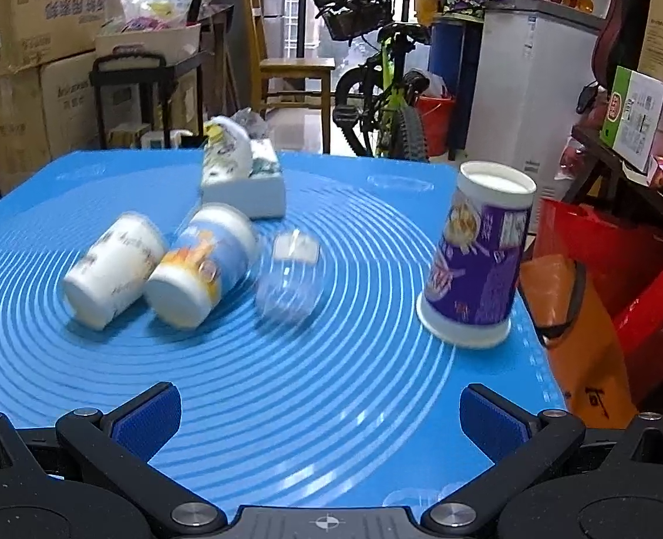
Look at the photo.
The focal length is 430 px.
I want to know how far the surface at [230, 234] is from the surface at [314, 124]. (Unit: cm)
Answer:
228
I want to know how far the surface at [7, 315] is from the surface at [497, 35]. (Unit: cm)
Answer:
175
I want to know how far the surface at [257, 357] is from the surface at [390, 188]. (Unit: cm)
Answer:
34
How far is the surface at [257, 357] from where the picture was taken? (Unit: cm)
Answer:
30
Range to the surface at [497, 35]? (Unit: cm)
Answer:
145
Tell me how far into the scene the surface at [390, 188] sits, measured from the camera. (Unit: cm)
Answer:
57
